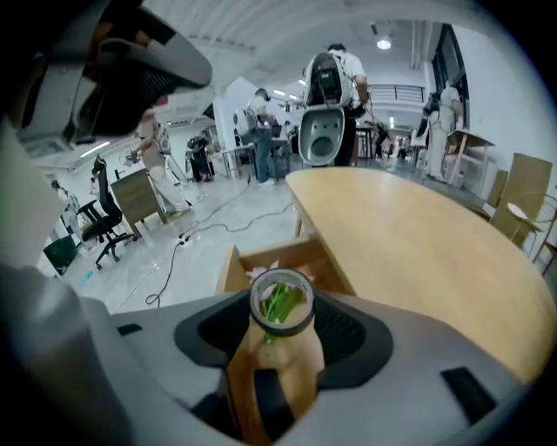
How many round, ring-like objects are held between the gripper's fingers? One
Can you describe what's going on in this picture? A gripper holds a round, ring-rimmed object with something green visible in it above an open wooden drawer or box, beside a light wood table in a bright, busy workspace with several people.
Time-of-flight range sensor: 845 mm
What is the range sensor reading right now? 845 mm
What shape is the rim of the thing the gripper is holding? Round, like a ring
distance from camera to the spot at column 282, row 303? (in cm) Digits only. 18.0
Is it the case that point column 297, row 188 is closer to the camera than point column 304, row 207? No
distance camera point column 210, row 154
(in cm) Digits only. 327.3
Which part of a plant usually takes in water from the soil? The roots
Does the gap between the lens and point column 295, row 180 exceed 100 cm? No
